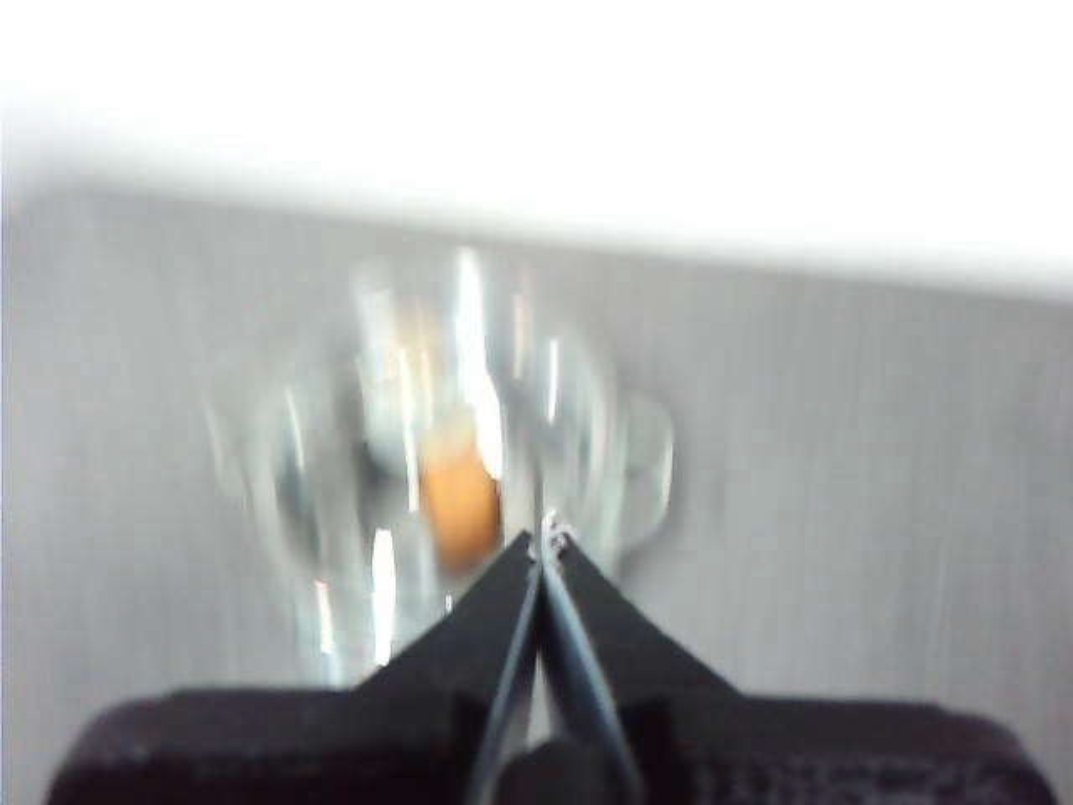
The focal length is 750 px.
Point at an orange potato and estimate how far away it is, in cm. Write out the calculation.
Position in the image: (456, 487)
Opposite edges: (424, 509), (497, 490)
Apparent size = sqrt((497 - 424)^2 + (509 - 490)^2) = 75 px
True size: about 5.0 cm
Distance = focal length * true size / apparent size = 750 * 5.0 / 75 = 50.0 cm
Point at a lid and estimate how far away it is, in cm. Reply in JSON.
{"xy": [327, 487], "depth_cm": 54.5}
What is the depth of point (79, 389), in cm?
69.5
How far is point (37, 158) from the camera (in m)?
0.926
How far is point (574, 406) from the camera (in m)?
0.508
